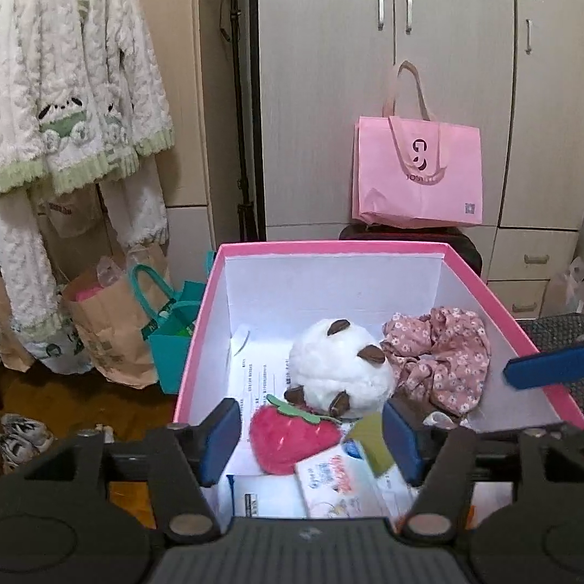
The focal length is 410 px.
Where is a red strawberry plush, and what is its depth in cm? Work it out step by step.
Location: (286, 439)
Edge pixels: (249, 427), (318, 453)
Span in the image = √((318 - 249)² + (453 - 427)²) = 74 px
True span ≈ 4.9 cm
Depth = focal length × true span / span in the image = 410 × 4.9 / 74 = 27.1 cm
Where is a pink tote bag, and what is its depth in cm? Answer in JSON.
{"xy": [419, 177], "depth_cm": 90.4}
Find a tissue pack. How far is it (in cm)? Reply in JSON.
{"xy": [340, 488], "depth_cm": 22.3}
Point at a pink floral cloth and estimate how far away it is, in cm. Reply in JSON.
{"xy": [444, 351], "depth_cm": 30.1}
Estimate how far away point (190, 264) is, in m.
1.271
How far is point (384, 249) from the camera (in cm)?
34.6
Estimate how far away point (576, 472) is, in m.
0.071
